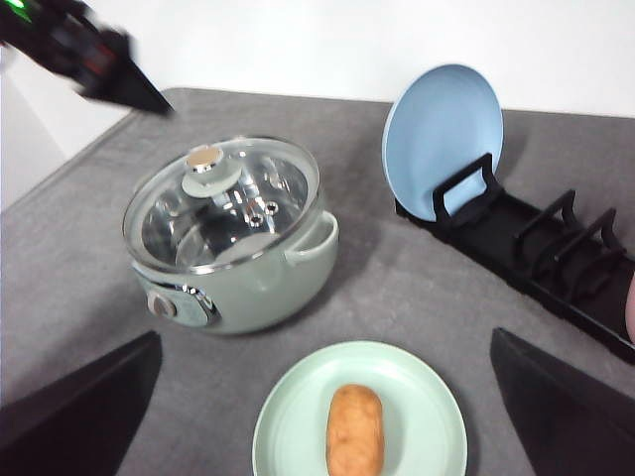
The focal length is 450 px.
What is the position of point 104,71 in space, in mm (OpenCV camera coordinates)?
(-191, -143, 390)

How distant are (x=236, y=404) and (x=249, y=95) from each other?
28.61 inches

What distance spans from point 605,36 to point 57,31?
2.302ft

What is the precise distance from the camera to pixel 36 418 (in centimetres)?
7.2

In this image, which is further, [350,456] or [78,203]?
[78,203]

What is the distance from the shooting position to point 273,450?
0.443 meters

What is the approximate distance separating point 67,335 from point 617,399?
0.674 m

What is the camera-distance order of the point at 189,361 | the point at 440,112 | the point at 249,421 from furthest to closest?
the point at 440,112 > the point at 189,361 > the point at 249,421

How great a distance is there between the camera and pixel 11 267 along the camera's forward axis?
2.409 ft

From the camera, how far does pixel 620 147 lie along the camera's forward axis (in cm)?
66.9

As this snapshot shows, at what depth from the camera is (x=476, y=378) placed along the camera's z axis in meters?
0.468

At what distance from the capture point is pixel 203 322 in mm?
499

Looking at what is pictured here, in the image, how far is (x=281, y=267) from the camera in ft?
1.578

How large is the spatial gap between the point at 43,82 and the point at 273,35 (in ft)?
2.921

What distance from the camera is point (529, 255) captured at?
21.58 inches

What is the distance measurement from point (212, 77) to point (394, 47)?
1.505 feet

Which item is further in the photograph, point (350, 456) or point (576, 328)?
point (576, 328)

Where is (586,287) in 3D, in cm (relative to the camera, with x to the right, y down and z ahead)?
(28.9, 5.6, 50.1)

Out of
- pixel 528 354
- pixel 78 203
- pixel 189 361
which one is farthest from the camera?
pixel 78 203

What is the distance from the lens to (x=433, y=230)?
24.05 inches

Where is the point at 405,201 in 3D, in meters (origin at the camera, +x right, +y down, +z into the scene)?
(0.103, -0.045, 0.581)

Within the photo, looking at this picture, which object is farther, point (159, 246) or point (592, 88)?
point (592, 88)

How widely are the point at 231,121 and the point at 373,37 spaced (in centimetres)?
33.5
